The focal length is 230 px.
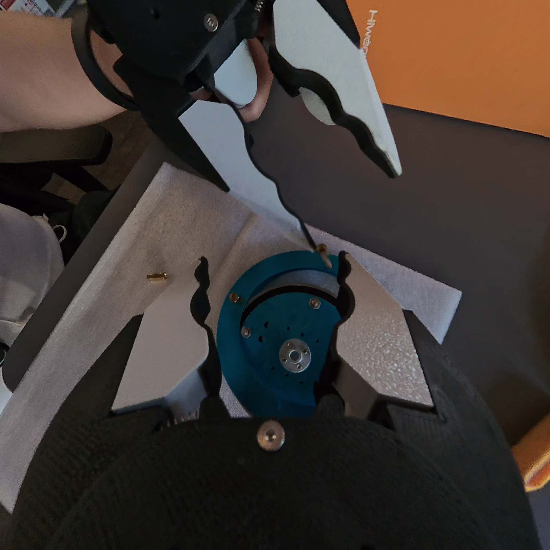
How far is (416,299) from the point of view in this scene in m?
0.170

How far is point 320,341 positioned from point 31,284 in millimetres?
348

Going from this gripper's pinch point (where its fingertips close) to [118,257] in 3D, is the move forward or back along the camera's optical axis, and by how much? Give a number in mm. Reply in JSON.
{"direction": "forward", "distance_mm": 59}

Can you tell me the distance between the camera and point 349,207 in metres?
0.195

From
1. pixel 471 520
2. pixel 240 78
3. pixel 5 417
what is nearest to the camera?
pixel 471 520

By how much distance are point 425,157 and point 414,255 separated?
0.087m

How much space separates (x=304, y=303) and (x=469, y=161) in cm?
18.3

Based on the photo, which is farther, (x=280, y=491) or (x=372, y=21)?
(x=372, y=21)

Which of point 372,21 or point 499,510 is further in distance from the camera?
point 372,21

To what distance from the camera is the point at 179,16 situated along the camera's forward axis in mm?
97

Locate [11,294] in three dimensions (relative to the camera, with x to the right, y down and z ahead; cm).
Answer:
(-29.7, 2.1, 26.0)

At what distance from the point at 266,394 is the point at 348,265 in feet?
0.299

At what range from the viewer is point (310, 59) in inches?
4.25

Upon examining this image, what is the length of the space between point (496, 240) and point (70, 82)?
374 mm

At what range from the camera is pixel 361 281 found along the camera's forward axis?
106 mm

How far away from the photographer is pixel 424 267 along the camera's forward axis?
0.578 feet

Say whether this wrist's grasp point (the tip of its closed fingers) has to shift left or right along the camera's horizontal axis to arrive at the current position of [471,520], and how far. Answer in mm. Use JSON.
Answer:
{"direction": "right", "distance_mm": 35}

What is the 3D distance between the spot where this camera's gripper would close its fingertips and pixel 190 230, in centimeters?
9.7

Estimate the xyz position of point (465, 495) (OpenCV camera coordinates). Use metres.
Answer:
(0.037, 0.043, 0.045)

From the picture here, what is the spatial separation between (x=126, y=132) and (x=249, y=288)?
1.528 meters

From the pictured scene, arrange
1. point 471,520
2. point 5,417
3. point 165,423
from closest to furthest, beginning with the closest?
1. point 471,520
2. point 165,423
3. point 5,417

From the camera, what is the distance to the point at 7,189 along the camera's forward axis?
49.4 cm

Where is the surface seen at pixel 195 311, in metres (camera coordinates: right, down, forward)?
(-0.032, 0.015, 0.093)

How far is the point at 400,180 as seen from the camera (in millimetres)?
194

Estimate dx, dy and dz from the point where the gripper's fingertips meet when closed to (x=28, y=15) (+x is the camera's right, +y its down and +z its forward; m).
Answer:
(-0.198, -0.197, 0.033)

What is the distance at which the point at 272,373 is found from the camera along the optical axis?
14.9 centimetres

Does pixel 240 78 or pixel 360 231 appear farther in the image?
pixel 360 231
